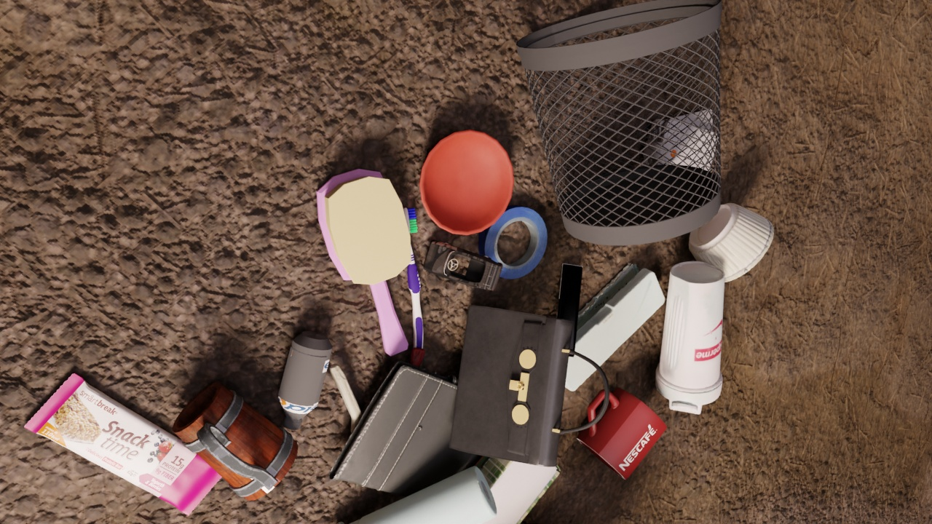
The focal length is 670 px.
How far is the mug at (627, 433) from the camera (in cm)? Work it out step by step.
Edge pixels: (590, 403), (649, 451)
Actual span ≈ 11.0 cm
Apparent span = √((649 − 590)² + (451 − 403)²) = 76 px
Distance = focal length × actual span / apparent span = 670 × 11.0 / 76 = 97.0 cm
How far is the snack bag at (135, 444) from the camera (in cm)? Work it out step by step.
Edge pixels: (48, 399), (212, 487)
Actual span ≈ 19.6 cm
Apparent span = √((212 − 48)² + (487 − 399)²) = 186 px
Distance = focal length × actual span / apparent span = 670 × 19.6 / 186 = 70.6 cm
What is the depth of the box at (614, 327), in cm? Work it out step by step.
Edge pixels: (564, 385), (662, 290)
Actual span ≈ 19.0 cm
Apparent span = √((662 − 564)² + (385 − 290)²) = 136 px
Distance = focal length × actual span / apparent span = 670 × 19.0 / 136 = 93.6 cm
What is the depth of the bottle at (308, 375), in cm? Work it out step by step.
Edge pixels: (316, 333), (290, 429)
Actual span ≈ 11.3 cm
Apparent span = √((316 − 290)² + (429 − 333)²) = 99 px
Distance = focal length × actual span / apparent span = 670 × 11.3 / 99 = 76.5 cm
